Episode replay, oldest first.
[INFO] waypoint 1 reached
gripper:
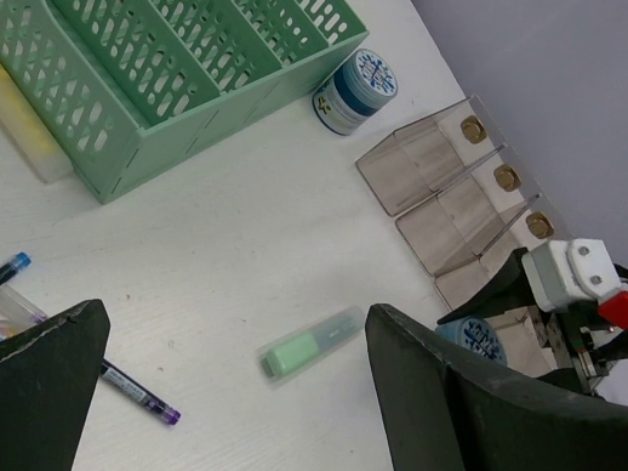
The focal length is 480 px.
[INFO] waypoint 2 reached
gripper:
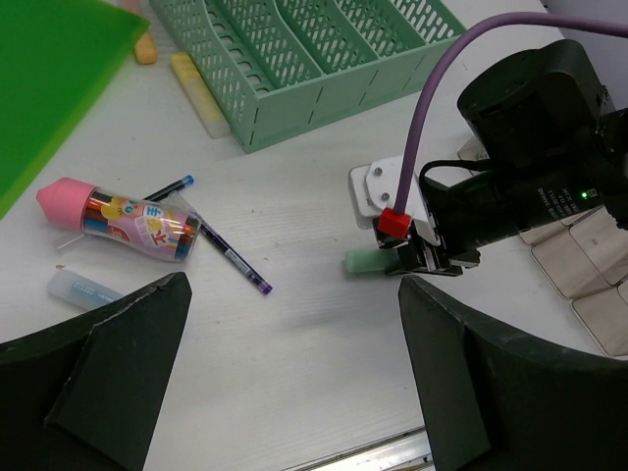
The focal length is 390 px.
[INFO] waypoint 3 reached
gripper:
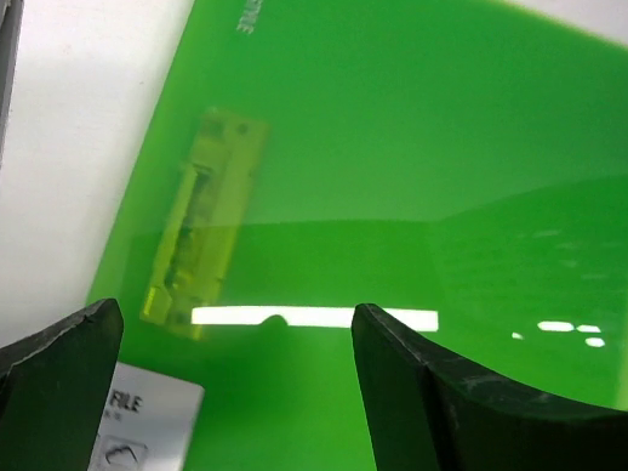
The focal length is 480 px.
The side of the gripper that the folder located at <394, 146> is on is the right.
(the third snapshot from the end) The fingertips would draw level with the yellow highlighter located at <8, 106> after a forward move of 8.3 inches.
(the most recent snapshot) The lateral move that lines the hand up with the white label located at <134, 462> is 1.5 inches to the left.
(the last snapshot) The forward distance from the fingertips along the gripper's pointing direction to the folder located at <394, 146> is 3.9 inches.
